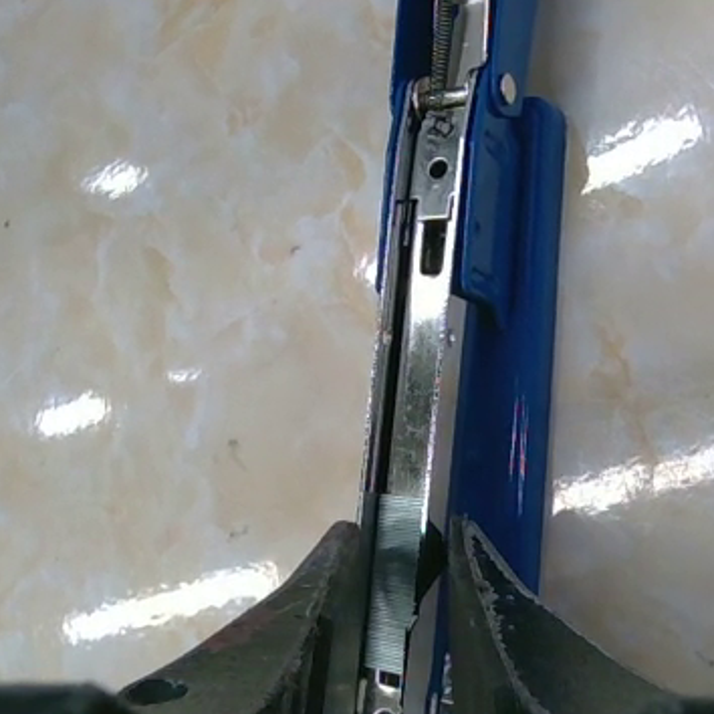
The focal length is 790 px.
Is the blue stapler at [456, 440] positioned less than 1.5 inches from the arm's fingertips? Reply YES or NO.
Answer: YES.
